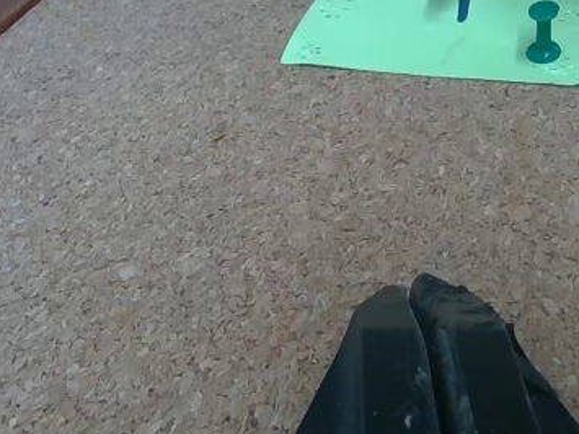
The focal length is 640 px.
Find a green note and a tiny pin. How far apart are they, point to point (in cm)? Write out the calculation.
Green note: at (387, 17), depth ≈ 16.9 cm
Tiny pin: at (543, 51), depth ≈ 14.8 cm
Difference in the image plane ≈ 3.9 cm
Depth difference = 16.9 − 14.8 = 2.1 cm
Distance = √(difference in the image plane² + depth difference²) = √(3.9² + 2.1²) = 4.4 cm
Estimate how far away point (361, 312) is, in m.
0.091
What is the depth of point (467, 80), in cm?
14.8
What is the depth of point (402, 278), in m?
0.114
